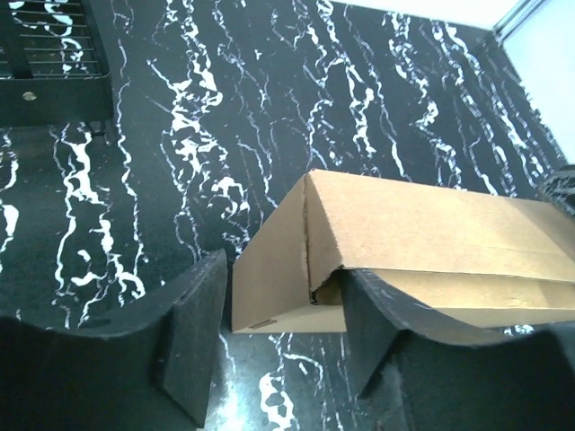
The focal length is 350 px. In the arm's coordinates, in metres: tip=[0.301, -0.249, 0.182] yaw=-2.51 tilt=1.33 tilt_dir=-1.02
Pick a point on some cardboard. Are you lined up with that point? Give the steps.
Cardboard: pixel (488, 259)
Going straight down, the gripper lands at: (219, 325)
Error right in the image ≈ 0.087 m
Error up in the image ≈ 0.004 m
Image right, in the arm's axes = (cos(yaw), sin(yaw)) = (cos(-2.51), sin(-2.51)) = (-0.807, -0.590)
Image up, in the arm's axes = (-sin(yaw), cos(yaw)) = (0.590, -0.807)
Move = error right × image right + error up × image up = 0.087 × (-0.807, -0.590) + 0.004 × (0.590, -0.807) = (-0.068, -0.055) m
Goal = tip + move = (0.301, -0.249) + (-0.068, -0.055) = (0.233, -0.304) m
Distance to move = √((-0.068)² + (-0.055)²) = 0.087 m
Lined up (within 0.02 m)? 0.087 ≥ 0.02, so no
